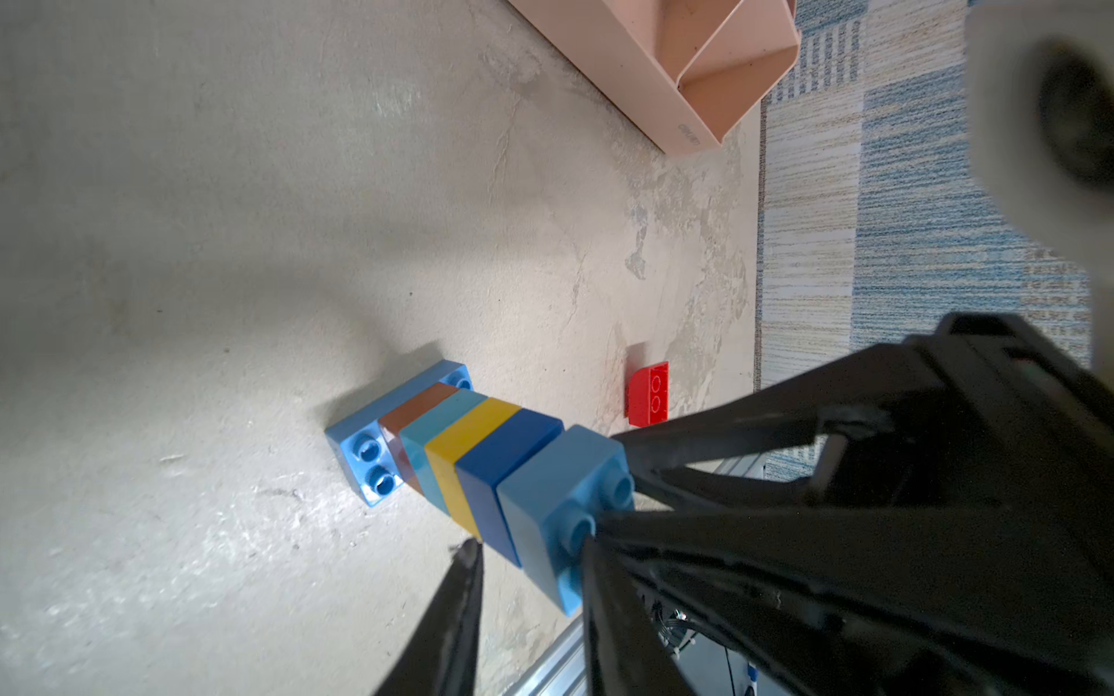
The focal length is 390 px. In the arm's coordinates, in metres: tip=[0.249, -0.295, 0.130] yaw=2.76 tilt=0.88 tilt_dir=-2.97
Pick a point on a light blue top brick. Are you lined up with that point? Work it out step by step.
Light blue top brick: at (554, 500)
Where the gripper would land if lowered straight down: (539, 558)
Error right in the image ~ 0.002 m
Error up in the image ~ 0.015 m
Image right, in the arm's axes = (cos(yaw), sin(yaw)) = (cos(2.76), sin(2.76)) = (-0.928, 0.372)
Image up, in the arm's axes = (-sin(yaw), cos(yaw)) = (-0.372, -0.928)
Move = error right * image right + error up * image up = 0.002 * (-0.928, 0.372) + 0.015 * (-0.372, -0.928) = (-0.007, -0.013) m
Target = tip + move = (0.249, -0.295) + (-0.007, -0.013) = (0.242, -0.308) m
Distance to move = sqrt((-0.007)**2 + (-0.013)**2) = 0.015 m
Lined up (within 0.02 m)? 0.015 < 0.02, so yes
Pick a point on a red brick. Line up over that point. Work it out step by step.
Red brick: at (647, 395)
Where the gripper would land if lowered straight down: (539, 558)
Error right in the image ~ 0.215 m
Error up in the image ~ -0.003 m
Image right, in the arm's axes = (cos(yaw), sin(yaw)) = (cos(2.76), sin(2.76)) = (-0.928, 0.372)
Image up, in the arm's axes = (-sin(yaw), cos(yaw)) = (-0.372, -0.928)
Move = error right * image right + error up * image up = 0.215 * (-0.928, 0.372) + (-0.003) * (-0.372, -0.928) = (-0.198, 0.083) m
Target = tip + move = (0.249, -0.295) + (-0.198, 0.083) = (0.051, -0.212) m
Distance to move = sqrt((-0.198)**2 + 0.083**2) = 0.215 m
Lined up already (within 0.02 m)? 0.215 >= 0.02, so no
